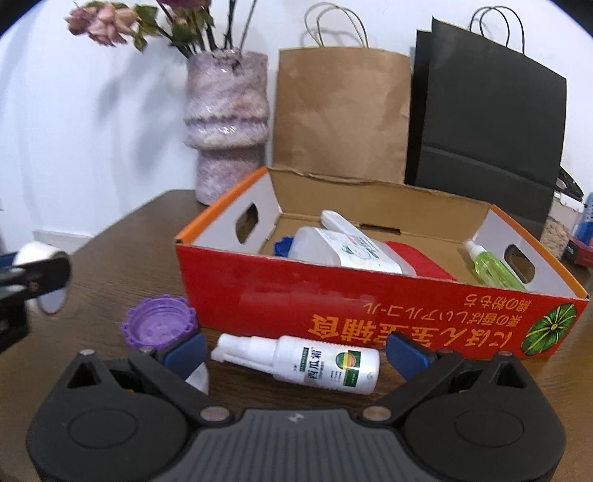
10 mm wide hole, the white plastic spray bottle at pixel [295, 360] pass or not
Format: JSON -> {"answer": false}
For this image, determine the depth of the white plastic spray bottle at pixel [295, 360]. Report lengths in millimeters. Format: JSON -> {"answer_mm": 149}
What's the camera depth reading for the cardboard box at pixel [241, 290], in millimeters? Format: JSON -> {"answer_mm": 169}
